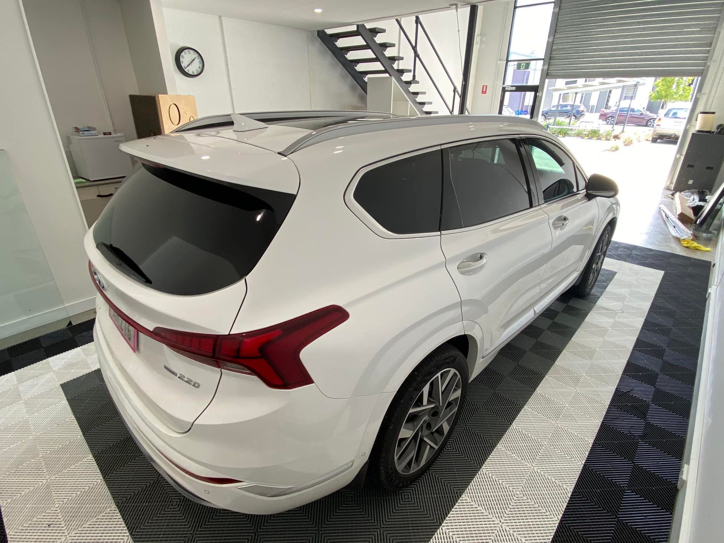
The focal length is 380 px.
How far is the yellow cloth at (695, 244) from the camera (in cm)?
432.4
